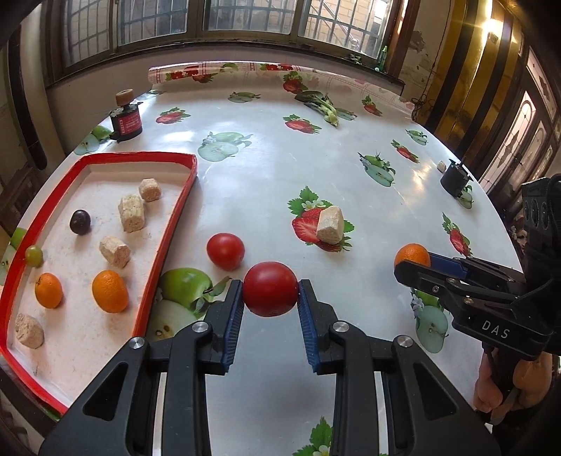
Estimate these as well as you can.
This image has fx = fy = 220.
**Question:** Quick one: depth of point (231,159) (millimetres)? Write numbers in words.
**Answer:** Two hundred ninety-four millimetres.

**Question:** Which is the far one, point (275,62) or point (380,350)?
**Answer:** Point (275,62).

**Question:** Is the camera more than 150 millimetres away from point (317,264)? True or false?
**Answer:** True.

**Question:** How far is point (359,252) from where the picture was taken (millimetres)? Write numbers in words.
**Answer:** Two hundred twenty-three millimetres.

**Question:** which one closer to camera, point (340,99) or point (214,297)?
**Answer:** Point (214,297).

